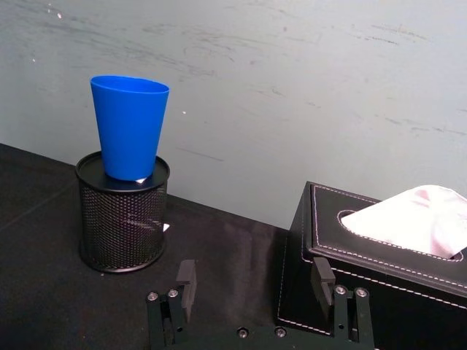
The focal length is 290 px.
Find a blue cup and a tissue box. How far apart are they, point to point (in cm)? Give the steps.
Blue cup: pixel (129, 125), depth ≈ 22.7 cm
Tissue box: pixel (379, 270), depth ≈ 21.6 cm
Offset across the image ≈ 22.3 cm
Depth offset = 22.7 - 21.6 = 1.1 cm
Distance = √(offset across the image² + depth offset²) = √(22.3² + 1.1²) = 22.3 cm
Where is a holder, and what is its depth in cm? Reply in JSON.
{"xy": [122, 216], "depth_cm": 25.0}
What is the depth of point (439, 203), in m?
0.251
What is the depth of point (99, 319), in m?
0.238
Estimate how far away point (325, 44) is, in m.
0.524
